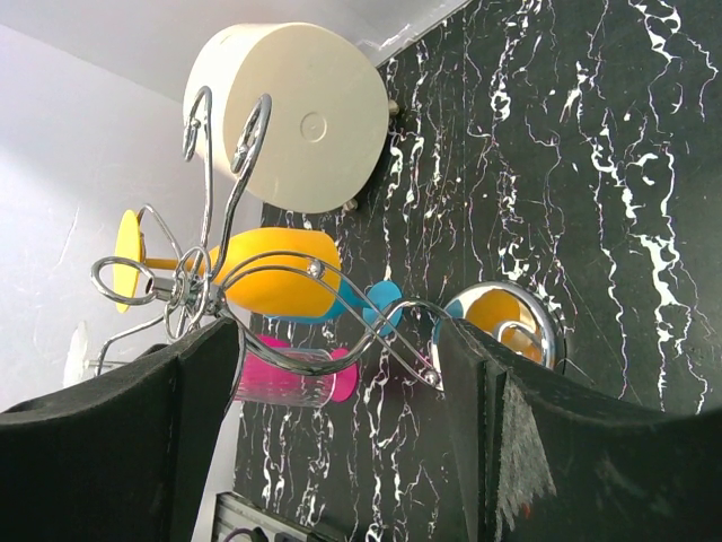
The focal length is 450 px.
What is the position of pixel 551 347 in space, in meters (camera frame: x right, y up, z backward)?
(0.169, -0.064, -0.395)

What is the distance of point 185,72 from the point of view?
0.797m

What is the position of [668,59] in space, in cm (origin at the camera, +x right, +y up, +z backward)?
(26.9, 18.9, -38.5)

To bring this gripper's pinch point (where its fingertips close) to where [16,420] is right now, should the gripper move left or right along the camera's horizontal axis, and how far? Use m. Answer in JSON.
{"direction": "left", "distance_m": 0.038}

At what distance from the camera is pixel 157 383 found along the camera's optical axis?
87 millimetres

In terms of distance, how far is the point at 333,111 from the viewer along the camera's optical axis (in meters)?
0.573

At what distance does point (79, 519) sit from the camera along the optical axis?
0.214 feet

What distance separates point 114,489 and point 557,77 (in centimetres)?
52.4

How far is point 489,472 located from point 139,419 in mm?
72

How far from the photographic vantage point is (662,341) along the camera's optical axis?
344 mm

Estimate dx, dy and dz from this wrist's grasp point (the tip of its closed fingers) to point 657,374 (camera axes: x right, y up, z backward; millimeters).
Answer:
(238, -60, -193)

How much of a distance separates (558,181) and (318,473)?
0.488m

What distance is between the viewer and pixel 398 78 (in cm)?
67.1

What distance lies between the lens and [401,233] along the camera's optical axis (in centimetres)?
59.7

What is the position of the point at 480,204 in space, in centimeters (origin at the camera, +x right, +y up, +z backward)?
(13.5, 8.0, -50.6)

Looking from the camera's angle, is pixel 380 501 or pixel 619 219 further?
pixel 380 501

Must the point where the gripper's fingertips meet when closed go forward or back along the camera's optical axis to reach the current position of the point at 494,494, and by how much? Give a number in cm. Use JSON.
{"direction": "back", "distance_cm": 5.6}

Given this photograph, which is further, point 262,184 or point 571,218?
point 262,184

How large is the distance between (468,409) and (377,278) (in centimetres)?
50.3

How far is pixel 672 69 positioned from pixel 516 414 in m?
0.435

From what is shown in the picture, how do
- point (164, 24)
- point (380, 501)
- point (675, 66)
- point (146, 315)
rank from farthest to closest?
point (146, 315)
point (164, 24)
point (380, 501)
point (675, 66)

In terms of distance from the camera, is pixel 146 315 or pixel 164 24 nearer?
pixel 164 24

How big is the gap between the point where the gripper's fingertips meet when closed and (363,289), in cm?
48.1

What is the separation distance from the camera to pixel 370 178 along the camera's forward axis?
0.671 metres

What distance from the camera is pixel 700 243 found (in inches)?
13.36

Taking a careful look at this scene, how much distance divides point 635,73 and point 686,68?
40 millimetres

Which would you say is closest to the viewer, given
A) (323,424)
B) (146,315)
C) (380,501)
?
(380,501)
